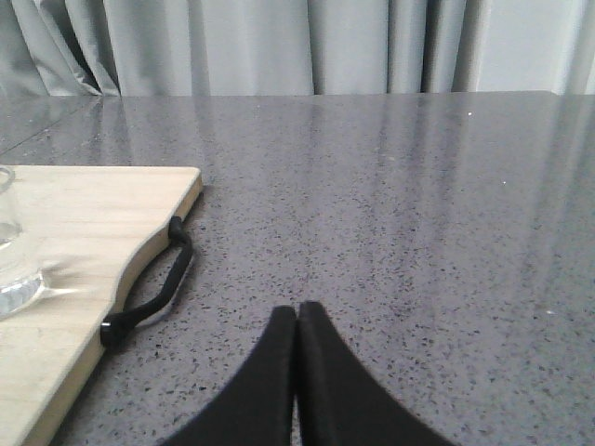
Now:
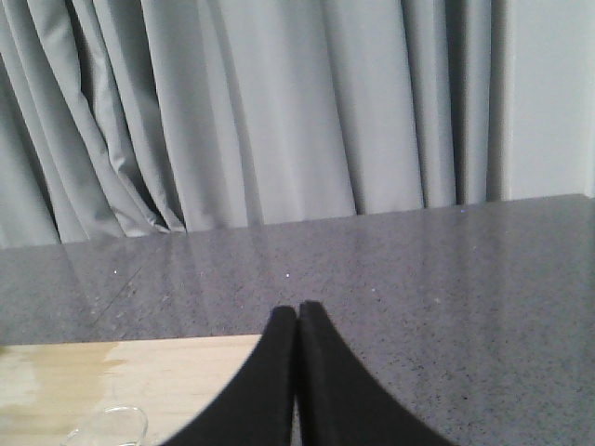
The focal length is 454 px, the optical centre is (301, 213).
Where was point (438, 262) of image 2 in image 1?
[396, 131]
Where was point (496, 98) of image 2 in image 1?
out of view
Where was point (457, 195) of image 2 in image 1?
[423, 84]
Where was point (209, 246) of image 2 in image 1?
[145, 108]
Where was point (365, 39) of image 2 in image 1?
out of view
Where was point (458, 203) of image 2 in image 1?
[423, 91]
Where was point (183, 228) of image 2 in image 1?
[117, 91]
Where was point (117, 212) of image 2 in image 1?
[39, 64]
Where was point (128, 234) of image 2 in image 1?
[52, 93]
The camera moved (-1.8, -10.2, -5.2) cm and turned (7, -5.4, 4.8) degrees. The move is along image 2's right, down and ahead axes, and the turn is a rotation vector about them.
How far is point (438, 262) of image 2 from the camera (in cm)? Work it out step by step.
Match in image 1: (396, 131)
Lens distortion: small
With the camera's turn undone = (396, 131) rotated by (-7, 5.4, -4.8) degrees = (435, 177)
Shift in y = 177 - 262 = -85 px
Pixels from centre = 177 - 213 = -36 px
Depth = (focal length · move down - pixels from centre · move ahead) / shift = (454 · (-10.2) - (-36) · (-5.2)) / (-85) = (-4630.8 - 187.2) / (-85) = -4818 / (-85) = 56.7 cm
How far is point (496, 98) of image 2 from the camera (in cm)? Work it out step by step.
Match in image 1: out of view, so can't triangulate
Estimated depth ≈ 70.2 cm
